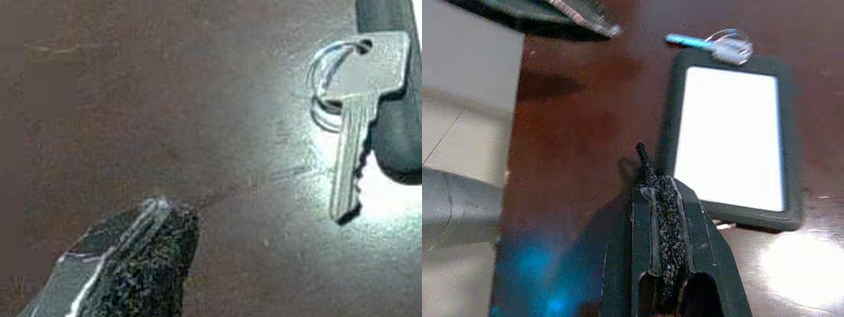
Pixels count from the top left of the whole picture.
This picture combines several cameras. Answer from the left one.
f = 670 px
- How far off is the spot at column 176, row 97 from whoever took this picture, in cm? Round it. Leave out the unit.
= 22
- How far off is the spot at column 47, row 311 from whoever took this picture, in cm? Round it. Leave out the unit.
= 8
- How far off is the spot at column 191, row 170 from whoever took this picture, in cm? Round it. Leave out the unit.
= 21
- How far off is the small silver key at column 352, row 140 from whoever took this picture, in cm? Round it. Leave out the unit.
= 18
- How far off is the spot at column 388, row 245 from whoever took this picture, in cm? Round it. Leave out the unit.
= 17
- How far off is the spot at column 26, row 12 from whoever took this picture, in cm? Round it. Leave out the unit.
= 27
